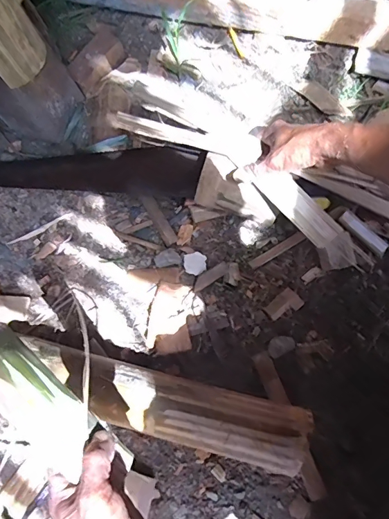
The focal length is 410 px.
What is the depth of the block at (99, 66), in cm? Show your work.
Endpoints: (117, 37), (77, 84)
Actual span ≈ 10.3 cm
Span in the image = √((117 - 77)² + (84 - 37)²) = 62 px
Distance from the camera = focal length × actual span / span in the image = 410 × 10.3 / 62 = 68.1 cm
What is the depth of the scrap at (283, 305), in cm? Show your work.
Endpoints: (269, 317), (298, 294)
Actual span ≈ 4.9 cm
Span in the image = √((298 - 269)² + (317 - 294)²) = 37 px
Distance from the camera = focal length × actual span / span in the image = 410 × 4.9 / 37 = 54.3 cm
